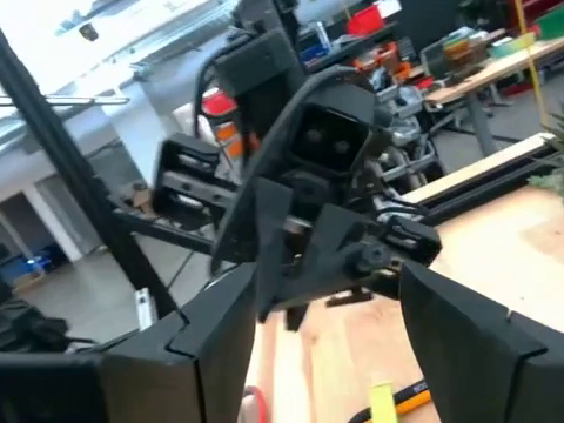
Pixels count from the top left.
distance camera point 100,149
504.0 cm

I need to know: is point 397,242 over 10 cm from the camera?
yes

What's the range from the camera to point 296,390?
39.4 cm

